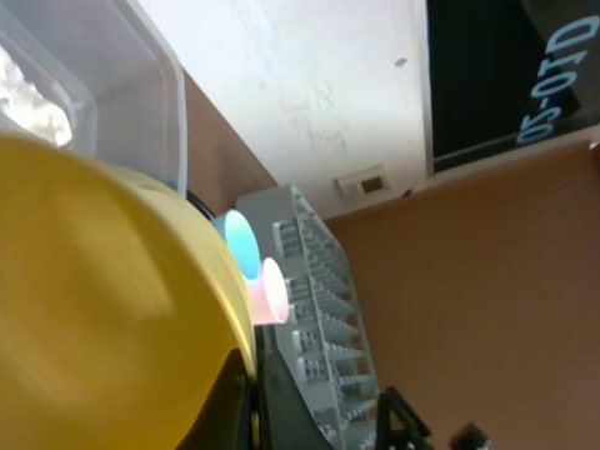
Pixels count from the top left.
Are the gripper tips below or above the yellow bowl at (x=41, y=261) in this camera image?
below
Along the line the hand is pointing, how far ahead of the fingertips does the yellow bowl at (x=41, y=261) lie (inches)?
1.5 inches
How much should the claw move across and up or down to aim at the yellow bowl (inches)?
left by 2.6 inches / up by 0.3 inches
